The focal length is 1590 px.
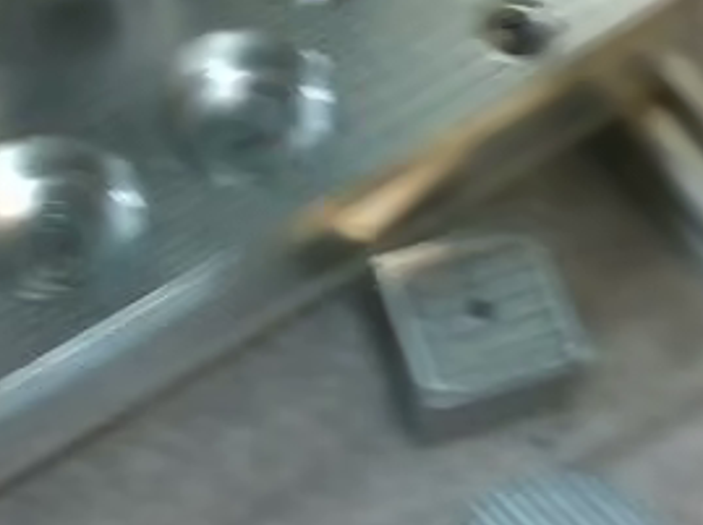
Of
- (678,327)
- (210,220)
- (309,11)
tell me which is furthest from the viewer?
(678,327)

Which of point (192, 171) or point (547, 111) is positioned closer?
point (192, 171)

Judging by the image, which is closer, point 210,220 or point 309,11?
point 210,220

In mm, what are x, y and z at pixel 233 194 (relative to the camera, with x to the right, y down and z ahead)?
(-26, -15, 350)

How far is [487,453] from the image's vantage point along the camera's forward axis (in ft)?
1.256

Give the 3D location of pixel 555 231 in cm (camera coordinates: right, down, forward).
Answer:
(5.3, -0.8, 41.0)

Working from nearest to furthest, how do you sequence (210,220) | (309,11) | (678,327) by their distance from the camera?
1. (210,220)
2. (309,11)
3. (678,327)

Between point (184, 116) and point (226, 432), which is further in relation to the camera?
point (226, 432)

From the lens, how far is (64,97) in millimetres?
359

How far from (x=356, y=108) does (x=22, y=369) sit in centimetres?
9.4

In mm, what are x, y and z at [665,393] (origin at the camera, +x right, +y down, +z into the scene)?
(77, 32, 391)

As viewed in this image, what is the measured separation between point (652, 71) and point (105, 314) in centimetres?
15.2

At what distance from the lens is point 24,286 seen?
0.341m

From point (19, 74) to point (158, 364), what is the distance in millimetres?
72

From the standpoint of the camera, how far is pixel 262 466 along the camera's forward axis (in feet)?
1.251

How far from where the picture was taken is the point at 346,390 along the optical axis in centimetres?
39.0

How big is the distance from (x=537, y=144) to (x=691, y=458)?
0.085 metres

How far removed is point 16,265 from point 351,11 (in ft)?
0.317

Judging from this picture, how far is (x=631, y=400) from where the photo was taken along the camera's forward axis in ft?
1.279

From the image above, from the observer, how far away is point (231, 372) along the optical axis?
392mm

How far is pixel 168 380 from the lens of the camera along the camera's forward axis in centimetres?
36.7

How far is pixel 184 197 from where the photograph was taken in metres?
0.349

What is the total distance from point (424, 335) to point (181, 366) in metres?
0.056
